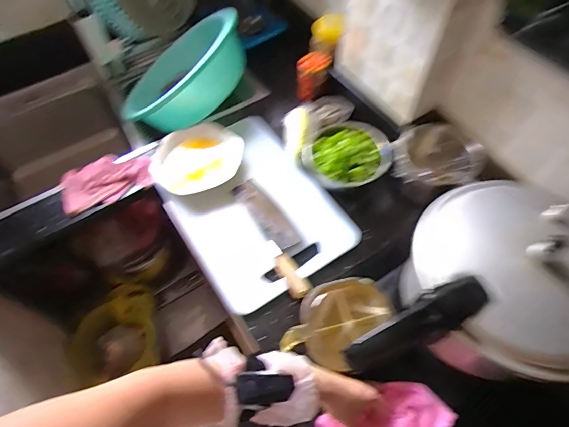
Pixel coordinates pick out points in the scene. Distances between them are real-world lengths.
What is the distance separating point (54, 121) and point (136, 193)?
48.2 centimetres

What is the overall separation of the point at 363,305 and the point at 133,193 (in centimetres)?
56.9

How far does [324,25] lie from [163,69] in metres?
0.509

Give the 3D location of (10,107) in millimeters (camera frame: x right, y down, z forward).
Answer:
(-750, -289, 1006)

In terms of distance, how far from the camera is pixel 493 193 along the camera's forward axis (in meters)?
0.532

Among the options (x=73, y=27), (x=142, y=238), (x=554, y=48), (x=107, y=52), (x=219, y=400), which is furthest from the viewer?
(x=142, y=238)

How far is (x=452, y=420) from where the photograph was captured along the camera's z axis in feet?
1.922

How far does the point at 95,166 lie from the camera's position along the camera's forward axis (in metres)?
0.875

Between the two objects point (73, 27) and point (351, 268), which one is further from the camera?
point (73, 27)

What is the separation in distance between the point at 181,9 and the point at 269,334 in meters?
1.005

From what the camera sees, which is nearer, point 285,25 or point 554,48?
point 554,48

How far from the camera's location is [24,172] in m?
1.124

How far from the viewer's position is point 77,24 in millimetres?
897

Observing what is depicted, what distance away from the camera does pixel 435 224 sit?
1.761 feet

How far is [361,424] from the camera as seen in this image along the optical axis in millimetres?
591

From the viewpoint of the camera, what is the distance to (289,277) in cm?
74.4

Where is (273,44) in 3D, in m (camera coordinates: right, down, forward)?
(-0.032, -0.505, 1.118)

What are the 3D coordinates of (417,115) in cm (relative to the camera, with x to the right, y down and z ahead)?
(28.0, -20.7, 79.4)

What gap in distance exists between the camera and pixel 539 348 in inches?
17.26

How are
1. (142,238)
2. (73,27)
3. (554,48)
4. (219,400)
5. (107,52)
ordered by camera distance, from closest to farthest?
(219,400) → (554,48) → (73,27) → (107,52) → (142,238)

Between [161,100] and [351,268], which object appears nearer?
[351,268]

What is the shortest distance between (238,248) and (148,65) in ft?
2.290

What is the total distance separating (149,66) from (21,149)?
449 mm
